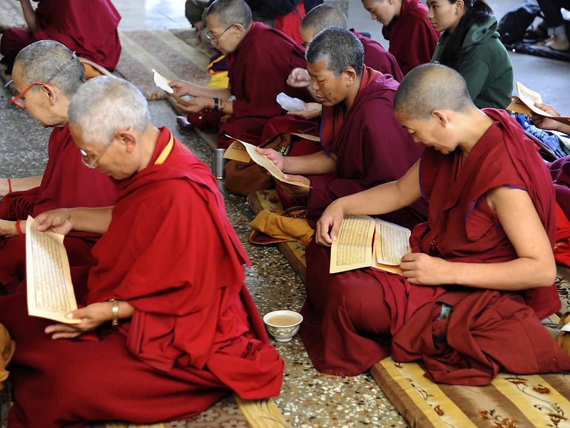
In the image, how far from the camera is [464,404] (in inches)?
109

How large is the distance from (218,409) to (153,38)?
7.29 meters

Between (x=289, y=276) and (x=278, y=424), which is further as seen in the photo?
(x=289, y=276)

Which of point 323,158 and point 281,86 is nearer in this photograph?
point 323,158

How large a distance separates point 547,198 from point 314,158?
169cm

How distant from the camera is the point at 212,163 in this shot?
17.0 ft

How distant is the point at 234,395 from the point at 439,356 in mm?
851

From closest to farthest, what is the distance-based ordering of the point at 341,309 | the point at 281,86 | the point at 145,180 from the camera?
the point at 145,180, the point at 341,309, the point at 281,86

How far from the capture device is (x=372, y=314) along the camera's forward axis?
3039 millimetres

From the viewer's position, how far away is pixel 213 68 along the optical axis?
7.44 metres

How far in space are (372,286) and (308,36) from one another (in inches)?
93.0

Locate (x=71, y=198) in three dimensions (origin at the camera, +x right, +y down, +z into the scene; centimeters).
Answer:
(-94, -7, 322)

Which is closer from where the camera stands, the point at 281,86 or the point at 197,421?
the point at 197,421

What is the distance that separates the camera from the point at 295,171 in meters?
4.35

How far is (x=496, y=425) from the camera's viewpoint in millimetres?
2660

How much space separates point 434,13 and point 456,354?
278 cm

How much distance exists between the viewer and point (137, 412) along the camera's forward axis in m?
2.59

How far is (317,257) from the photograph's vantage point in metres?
3.44

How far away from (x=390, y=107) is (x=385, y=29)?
7.74ft

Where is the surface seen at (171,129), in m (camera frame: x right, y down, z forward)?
(-0.96, -0.71, 6.18)

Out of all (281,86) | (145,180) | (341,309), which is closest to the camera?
(145,180)

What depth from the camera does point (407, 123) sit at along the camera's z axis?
2.96 m

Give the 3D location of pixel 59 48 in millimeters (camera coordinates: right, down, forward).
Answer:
(-993, -729, 3216)
